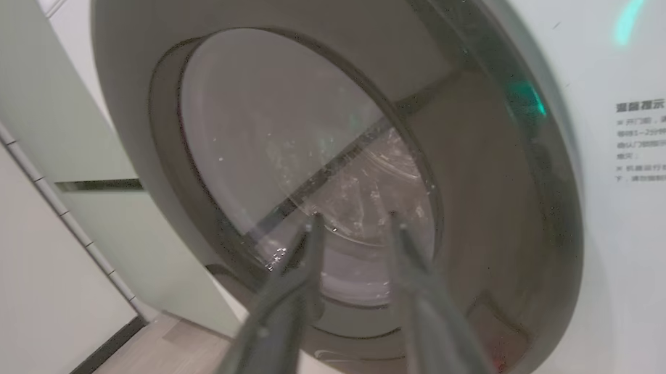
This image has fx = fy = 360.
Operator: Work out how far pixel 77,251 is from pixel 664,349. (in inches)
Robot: Roughly 50.0 in in a straight line.
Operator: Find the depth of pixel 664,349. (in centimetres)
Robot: It's 23.8 cm away.
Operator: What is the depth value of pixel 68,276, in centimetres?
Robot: It's 102.7 cm away.
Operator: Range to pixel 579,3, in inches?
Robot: Its depth is about 6.7 in.
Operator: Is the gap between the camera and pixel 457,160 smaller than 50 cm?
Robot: yes
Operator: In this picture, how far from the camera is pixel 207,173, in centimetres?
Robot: Roughly 45.0 cm from the viewpoint.
